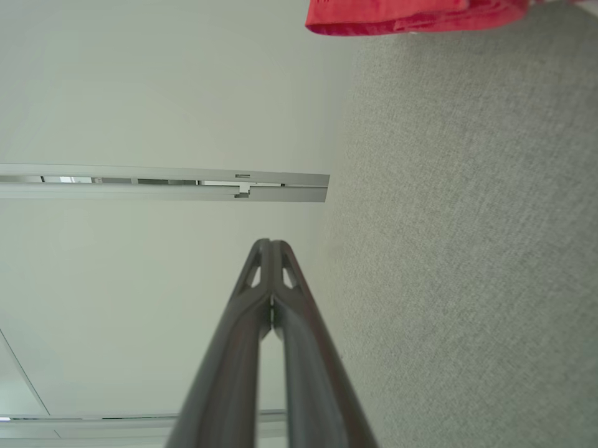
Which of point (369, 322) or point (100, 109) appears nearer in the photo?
point (369, 322)

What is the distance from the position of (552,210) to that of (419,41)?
146mm

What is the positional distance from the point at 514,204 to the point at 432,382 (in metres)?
0.123

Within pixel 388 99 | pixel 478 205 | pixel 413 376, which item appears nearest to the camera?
pixel 478 205

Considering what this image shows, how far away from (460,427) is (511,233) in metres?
0.116

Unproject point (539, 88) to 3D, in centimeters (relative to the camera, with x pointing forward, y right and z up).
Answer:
(13.7, 10.0, 5.6)

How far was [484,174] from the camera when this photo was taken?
0.166 meters

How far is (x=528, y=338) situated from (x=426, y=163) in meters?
0.111

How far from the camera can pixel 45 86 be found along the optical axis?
468 millimetres

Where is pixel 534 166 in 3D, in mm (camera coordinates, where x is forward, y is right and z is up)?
(141, 99, 24)

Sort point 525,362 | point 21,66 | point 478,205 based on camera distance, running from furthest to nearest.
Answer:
point 21,66, point 478,205, point 525,362

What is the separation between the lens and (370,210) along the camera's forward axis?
284 mm

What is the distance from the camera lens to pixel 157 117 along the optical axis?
0.534 meters

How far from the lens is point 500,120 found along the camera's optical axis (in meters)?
0.156

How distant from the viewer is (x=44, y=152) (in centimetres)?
51.7

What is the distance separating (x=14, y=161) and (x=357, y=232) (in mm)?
640

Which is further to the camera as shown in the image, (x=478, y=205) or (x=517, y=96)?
(x=478, y=205)

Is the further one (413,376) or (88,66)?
(88,66)

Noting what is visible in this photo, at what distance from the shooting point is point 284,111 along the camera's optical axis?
57.7 cm

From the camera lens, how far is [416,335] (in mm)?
219

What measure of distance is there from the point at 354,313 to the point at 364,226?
91 millimetres

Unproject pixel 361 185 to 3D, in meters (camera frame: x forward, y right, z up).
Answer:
(0.304, 0.059, 0.037)

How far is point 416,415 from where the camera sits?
221mm
